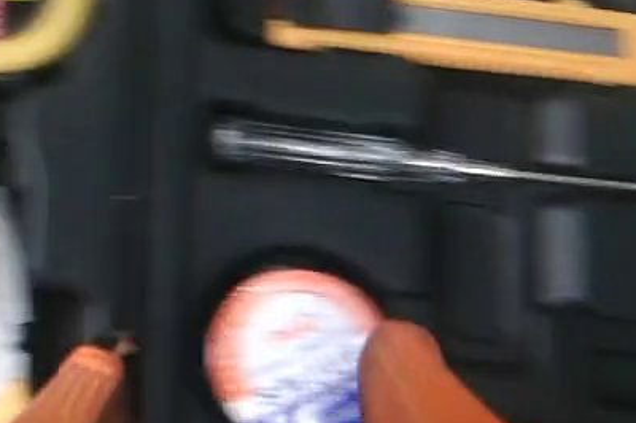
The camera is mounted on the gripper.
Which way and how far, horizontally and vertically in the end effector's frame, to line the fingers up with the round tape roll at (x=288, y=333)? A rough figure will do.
Right: 0.01 meters, then down: 0.04 meters.
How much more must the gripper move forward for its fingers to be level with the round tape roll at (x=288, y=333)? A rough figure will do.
0.08 meters.
